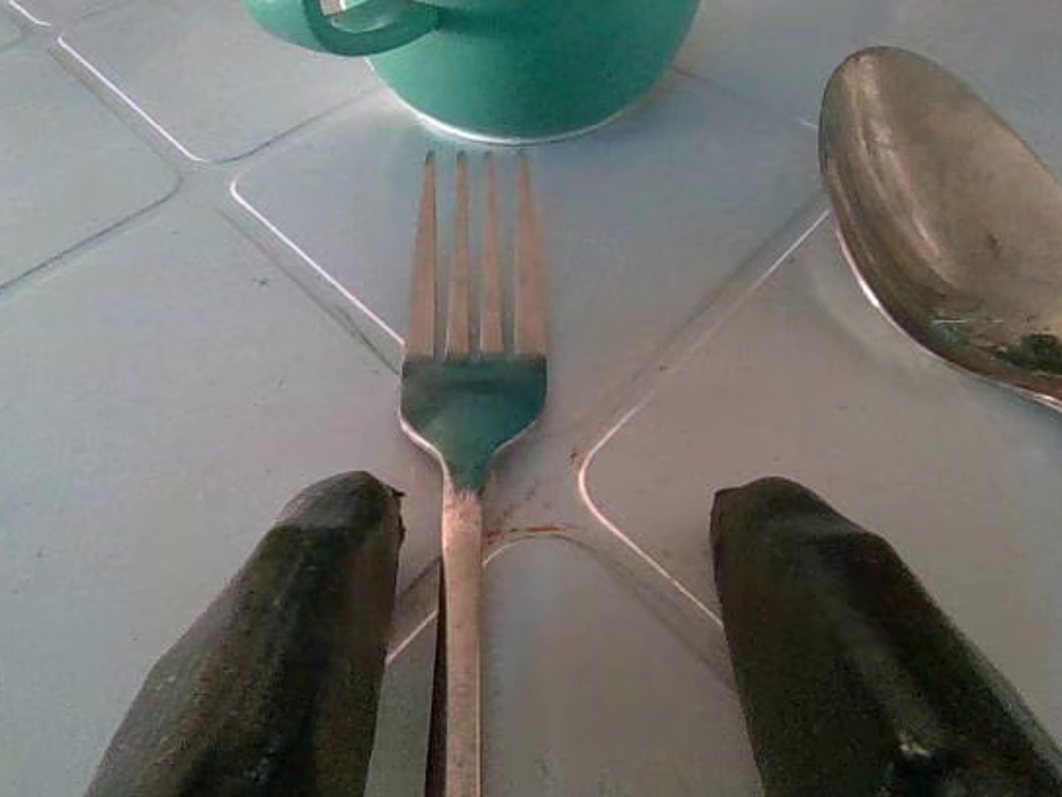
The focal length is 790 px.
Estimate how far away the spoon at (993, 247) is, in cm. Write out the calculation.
True size ≈ 3.3 cm
Edge pixels: (908, 333), (1059, 182)
Size in the image = √((1059 - 908)² + (333 - 182)²) = 214 px
Depth = focal length × true size / size in the image = 790 × 3.3 / 214 = 12.2 cm
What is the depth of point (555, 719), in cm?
9.3
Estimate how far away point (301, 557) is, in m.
0.080
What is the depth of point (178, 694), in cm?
6.3
